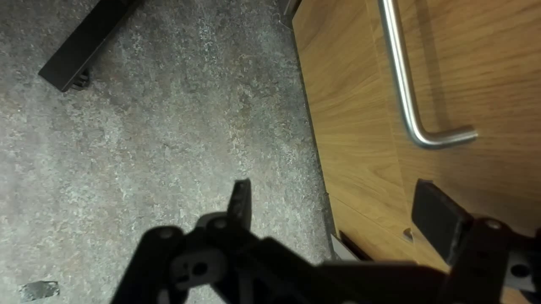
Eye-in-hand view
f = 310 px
[request] what depth is the point at (x=265, y=18) at
[reply] Estimated at 885 mm.
[request] Ranking the point at (x=252, y=212) and the point at (x=480, y=212) by distance from the camera, which comes out farther?
[reply] The point at (x=252, y=212), I'd say.
[request] Need depth of the point at (x=254, y=31) from the camera.
[reply] That's 883 mm.
[request] Find the depth of the point at (x=116, y=180).
[reply] I'd estimate 852 mm.
[request] What's the range from the camera to the point at (x=266, y=166)?
[reply] Around 893 mm.
